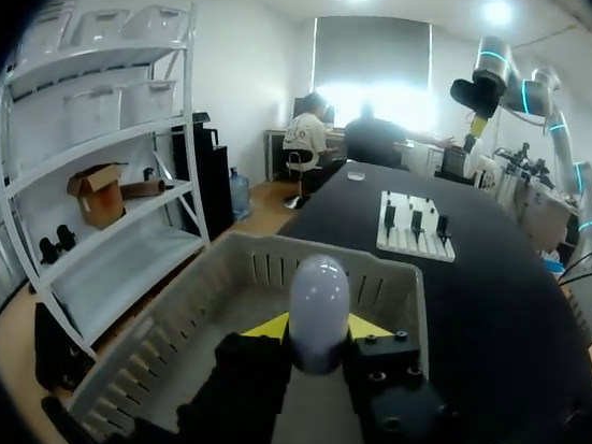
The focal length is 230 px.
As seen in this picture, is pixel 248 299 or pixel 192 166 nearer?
pixel 248 299

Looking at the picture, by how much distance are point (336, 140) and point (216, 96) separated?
1.396 metres

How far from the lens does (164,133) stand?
1.408 meters

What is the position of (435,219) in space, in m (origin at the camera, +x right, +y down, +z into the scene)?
(0.337, -0.008, 0.475)

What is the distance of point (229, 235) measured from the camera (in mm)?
287

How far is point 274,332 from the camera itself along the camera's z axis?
0.305ft

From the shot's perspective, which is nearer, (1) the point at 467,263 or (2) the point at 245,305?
(2) the point at 245,305

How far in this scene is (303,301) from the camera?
0.085 meters

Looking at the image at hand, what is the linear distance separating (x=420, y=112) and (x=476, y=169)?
1567mm

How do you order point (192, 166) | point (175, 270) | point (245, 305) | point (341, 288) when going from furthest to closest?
point (175, 270), point (192, 166), point (245, 305), point (341, 288)

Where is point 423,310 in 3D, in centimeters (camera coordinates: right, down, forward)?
(11.4, 7.9, 16.9)

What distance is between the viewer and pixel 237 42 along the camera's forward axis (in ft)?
5.808

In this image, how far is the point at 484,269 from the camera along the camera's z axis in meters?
0.308

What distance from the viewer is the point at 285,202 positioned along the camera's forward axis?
241.4cm

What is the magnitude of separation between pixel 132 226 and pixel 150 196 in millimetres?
560

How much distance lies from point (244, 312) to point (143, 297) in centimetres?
129.7

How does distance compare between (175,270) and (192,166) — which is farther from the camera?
(175,270)

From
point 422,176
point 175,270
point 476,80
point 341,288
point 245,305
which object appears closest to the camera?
point 341,288

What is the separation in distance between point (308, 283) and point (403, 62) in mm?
3271

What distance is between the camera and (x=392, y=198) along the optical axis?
59.0 cm

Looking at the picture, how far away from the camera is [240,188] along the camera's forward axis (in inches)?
77.45

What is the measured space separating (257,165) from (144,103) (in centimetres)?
192.4

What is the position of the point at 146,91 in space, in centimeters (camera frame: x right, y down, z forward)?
(-79.4, -67.5, 84.0)
